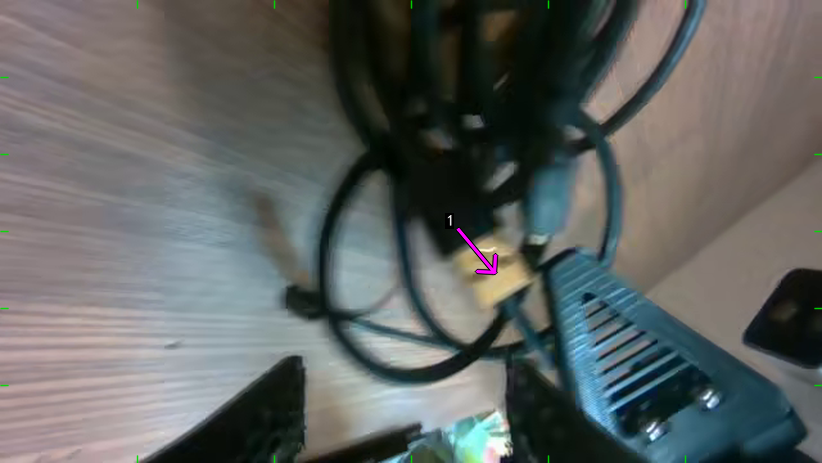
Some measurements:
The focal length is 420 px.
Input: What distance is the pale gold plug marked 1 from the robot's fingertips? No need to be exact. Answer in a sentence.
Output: The pale gold plug marked 1 lies roughly 3 centimetres from the fingertips.
